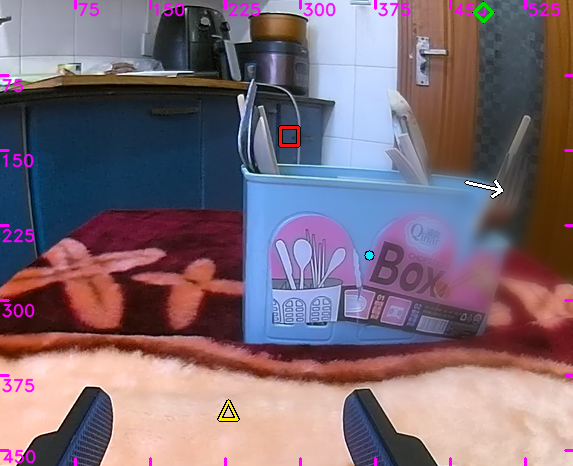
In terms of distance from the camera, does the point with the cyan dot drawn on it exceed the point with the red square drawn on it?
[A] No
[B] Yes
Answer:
[A]
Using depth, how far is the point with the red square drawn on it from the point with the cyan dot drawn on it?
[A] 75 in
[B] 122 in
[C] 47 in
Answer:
[C]
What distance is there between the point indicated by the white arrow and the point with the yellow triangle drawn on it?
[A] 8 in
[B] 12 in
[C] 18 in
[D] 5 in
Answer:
[A]
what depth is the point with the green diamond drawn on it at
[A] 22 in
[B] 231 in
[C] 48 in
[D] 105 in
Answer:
[C]
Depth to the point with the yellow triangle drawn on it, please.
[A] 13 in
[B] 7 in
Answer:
[B]
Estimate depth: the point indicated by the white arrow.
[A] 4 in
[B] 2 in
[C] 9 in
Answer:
[C]
